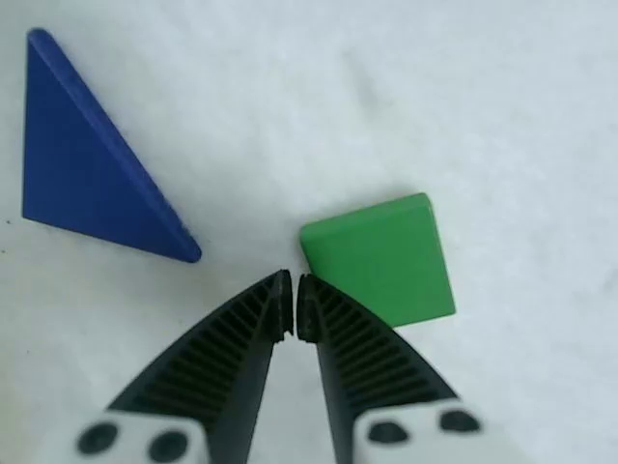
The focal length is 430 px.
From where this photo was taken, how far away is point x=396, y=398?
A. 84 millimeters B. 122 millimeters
A.
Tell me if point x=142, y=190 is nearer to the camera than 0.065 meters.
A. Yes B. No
B.
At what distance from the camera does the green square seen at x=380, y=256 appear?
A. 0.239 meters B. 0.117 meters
B.
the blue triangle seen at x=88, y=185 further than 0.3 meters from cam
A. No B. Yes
A.
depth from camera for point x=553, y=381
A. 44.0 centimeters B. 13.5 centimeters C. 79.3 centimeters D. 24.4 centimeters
B.
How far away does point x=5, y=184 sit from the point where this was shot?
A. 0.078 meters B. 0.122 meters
B.
